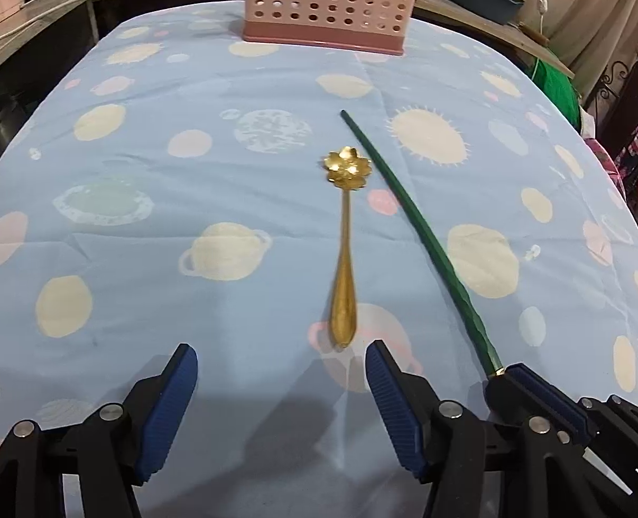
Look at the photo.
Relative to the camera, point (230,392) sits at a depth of 0.121 metres.
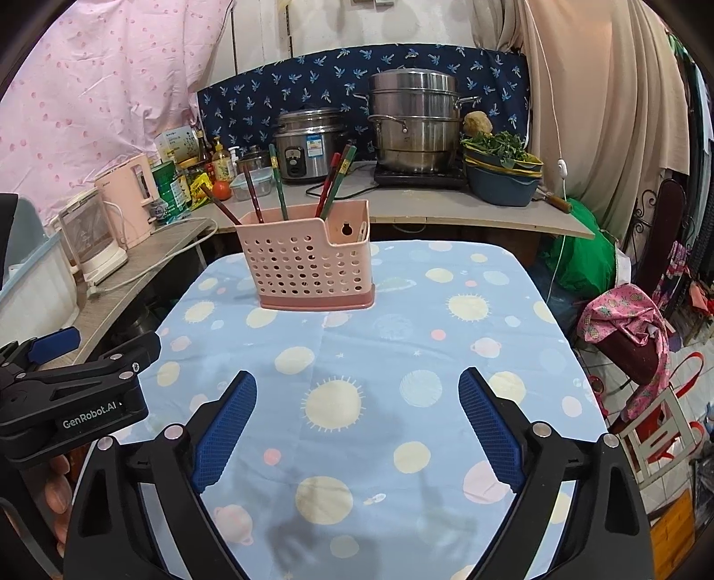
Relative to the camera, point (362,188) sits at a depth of 0.784 metres.
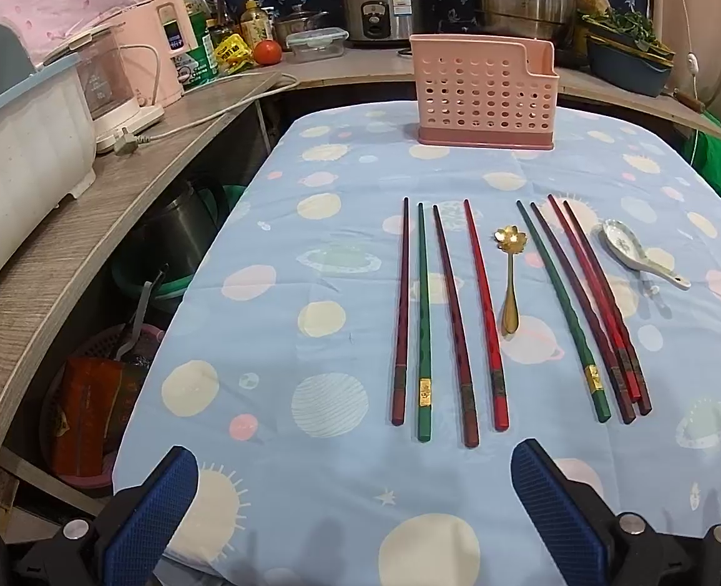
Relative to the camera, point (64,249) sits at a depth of 0.293 metres.
